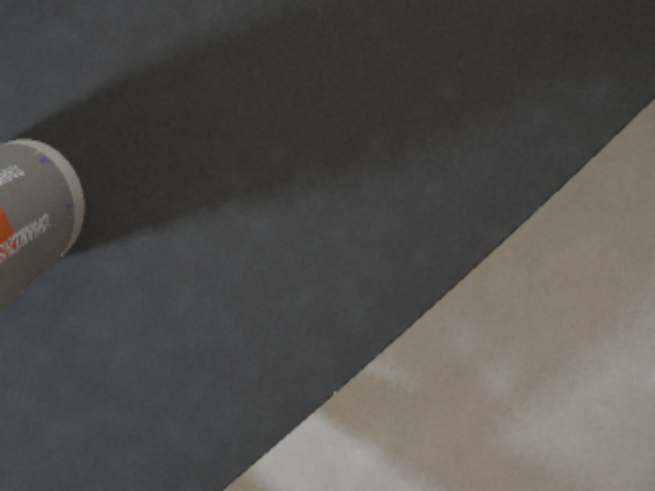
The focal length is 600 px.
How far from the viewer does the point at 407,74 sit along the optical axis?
0.920 ft

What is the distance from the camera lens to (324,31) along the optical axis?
0.27m

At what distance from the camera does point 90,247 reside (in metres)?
0.30

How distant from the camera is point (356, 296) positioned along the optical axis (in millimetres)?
312

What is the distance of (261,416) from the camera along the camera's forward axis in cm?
33.1

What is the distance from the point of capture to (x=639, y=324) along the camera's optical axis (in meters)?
1.30

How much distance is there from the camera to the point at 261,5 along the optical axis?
26.8 centimetres

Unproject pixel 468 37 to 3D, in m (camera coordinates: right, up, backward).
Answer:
(0.068, 0.103, -0.276)

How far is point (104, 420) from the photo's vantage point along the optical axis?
1.077 ft

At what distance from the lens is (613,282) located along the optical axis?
1.26 m
